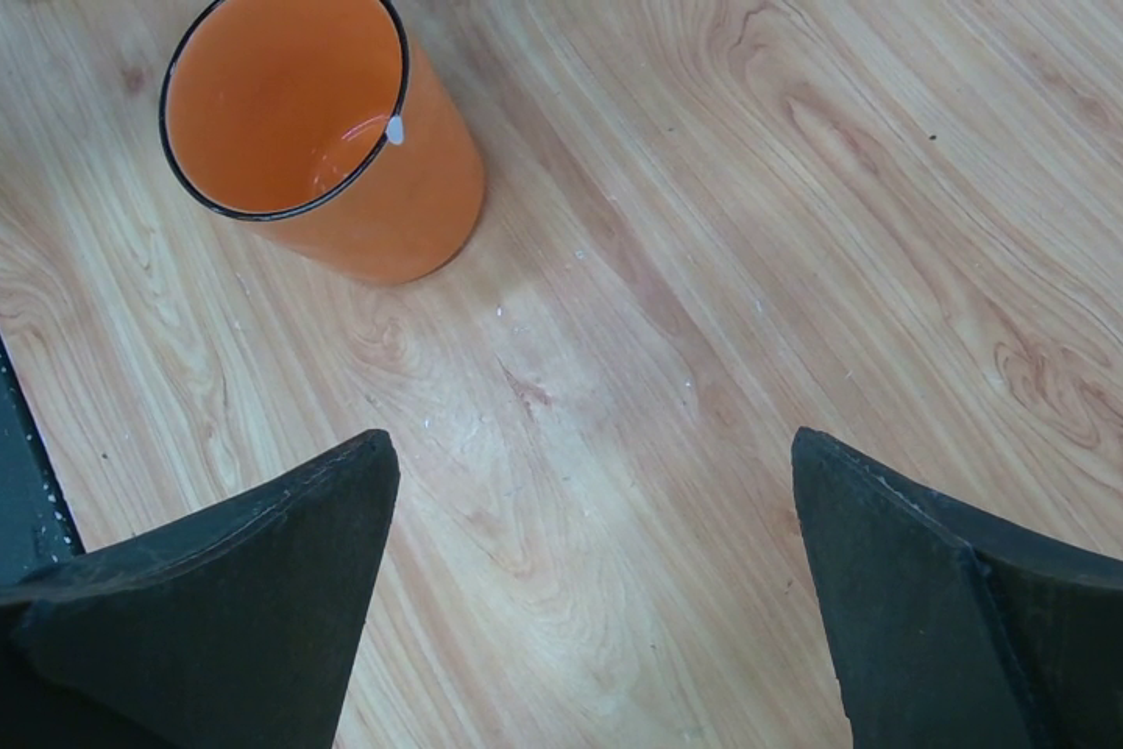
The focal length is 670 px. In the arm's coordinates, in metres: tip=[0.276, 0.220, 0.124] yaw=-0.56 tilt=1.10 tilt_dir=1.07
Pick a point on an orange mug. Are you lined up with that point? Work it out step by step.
Orange mug: at (314, 133)
Where the gripper would land if lowered straight down: (620, 480)
Error right in the picture: about -0.125 m
Error up in the picture: about 0.145 m
Picture right, in the arm's axes = (cos(yaw), sin(yaw)) = (cos(-0.56), sin(-0.56)) = (0.847, -0.531)
Picture up, in the arm's axes = (-sin(yaw), cos(yaw)) = (0.531, 0.847)
Move = error right * picture right + error up * picture up = -0.125 * (0.847, -0.531) + 0.145 * (0.531, 0.847) = (-0.029, 0.189) m
New position = tip + move = (0.276, 0.220) + (-0.029, 0.189) = (0.247, 0.409) m
Distance to move = sqrt((-0.029)^2 + 0.189^2) = 0.191 m
Lined up (within 0.02 m)? 0.191 >= 0.02, so no
